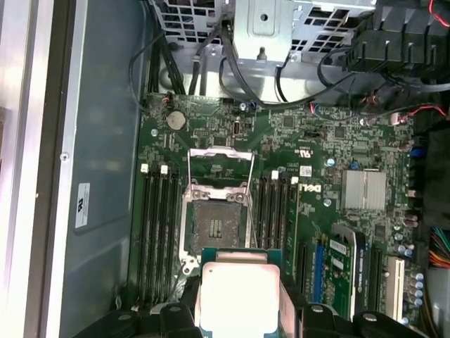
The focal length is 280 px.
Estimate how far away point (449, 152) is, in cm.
25.8
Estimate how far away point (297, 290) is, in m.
0.129
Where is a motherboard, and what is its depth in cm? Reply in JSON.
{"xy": [233, 175], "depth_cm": 30.5}
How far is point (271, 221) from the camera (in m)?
0.300
